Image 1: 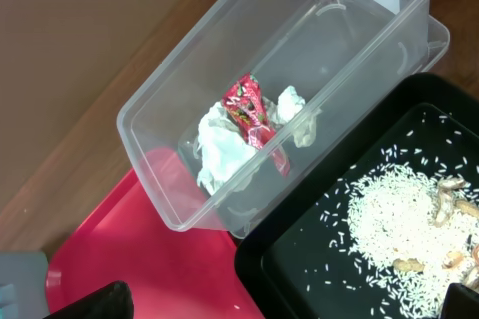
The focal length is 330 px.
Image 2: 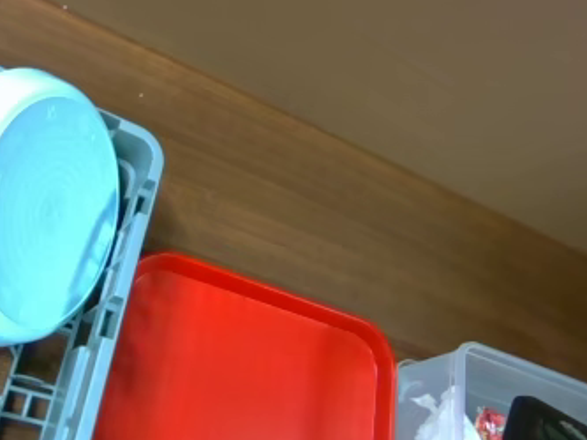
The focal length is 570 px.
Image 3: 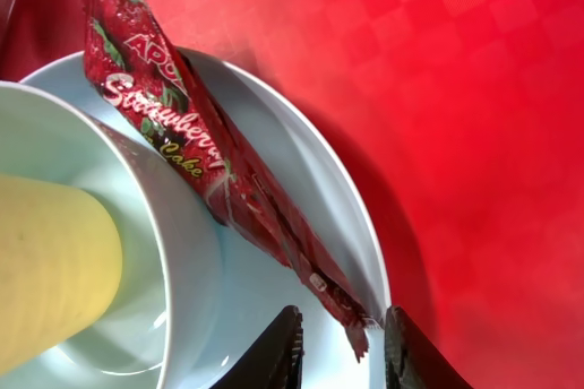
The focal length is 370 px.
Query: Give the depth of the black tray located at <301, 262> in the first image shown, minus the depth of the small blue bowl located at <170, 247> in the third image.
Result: 246 mm.
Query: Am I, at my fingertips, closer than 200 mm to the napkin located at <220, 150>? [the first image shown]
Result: No.
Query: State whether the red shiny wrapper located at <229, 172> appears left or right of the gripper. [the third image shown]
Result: Left.
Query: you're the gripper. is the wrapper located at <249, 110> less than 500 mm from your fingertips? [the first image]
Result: Yes.
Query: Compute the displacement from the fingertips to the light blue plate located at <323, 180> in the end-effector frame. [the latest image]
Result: Left 7 mm / up 24 mm / forward 38 mm.
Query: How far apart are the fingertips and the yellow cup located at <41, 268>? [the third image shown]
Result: 87 mm.
